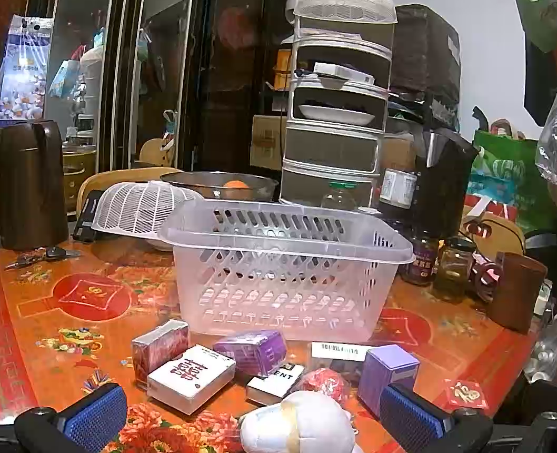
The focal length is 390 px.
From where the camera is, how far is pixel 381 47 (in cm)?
81.8

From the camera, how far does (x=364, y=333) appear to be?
0.46 metres

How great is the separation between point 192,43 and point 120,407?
4.959ft

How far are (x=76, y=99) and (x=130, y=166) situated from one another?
0.33 m

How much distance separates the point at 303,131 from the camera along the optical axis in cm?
89.8

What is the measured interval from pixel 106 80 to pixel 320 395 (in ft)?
4.26

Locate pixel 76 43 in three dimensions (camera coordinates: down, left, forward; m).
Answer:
(-0.642, 0.646, 1.079)

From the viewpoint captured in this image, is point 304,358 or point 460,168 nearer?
point 304,358

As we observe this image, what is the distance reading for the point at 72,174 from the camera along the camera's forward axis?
1292 mm

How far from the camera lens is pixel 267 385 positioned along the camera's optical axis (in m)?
0.34

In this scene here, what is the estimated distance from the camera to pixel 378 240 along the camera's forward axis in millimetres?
540

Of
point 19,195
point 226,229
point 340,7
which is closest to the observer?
point 226,229

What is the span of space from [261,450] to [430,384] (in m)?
0.25

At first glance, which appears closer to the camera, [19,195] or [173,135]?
[19,195]

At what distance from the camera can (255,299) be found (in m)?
0.43

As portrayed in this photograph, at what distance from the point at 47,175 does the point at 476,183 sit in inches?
47.58

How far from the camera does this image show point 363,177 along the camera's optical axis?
885 millimetres

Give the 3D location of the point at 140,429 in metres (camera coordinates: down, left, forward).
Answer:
(0.169, 0.116, 0.284)

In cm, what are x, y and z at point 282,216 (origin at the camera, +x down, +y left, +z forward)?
(-1.4, -0.7, 58.1)

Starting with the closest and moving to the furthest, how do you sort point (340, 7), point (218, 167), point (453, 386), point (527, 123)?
point (453, 386)
point (340, 7)
point (527, 123)
point (218, 167)

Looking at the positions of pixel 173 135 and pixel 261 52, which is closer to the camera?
pixel 173 135

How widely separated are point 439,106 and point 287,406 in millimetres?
1288

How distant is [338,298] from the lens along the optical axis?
43.9cm
